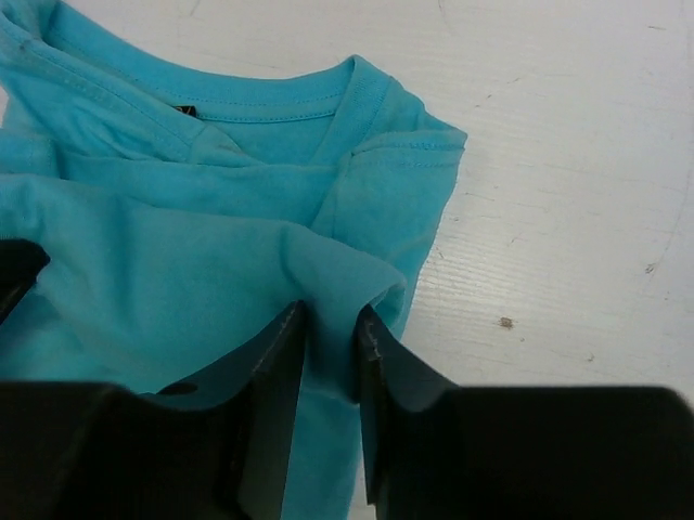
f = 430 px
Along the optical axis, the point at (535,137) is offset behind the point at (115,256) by 1.4 inches.
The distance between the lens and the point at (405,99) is 7.6 inches.
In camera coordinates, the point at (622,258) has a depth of 7.9 inches.
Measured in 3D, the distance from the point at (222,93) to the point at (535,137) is 5.9 inches.
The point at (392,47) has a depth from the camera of 7.9 inches.
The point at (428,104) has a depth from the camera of 7.9 inches.
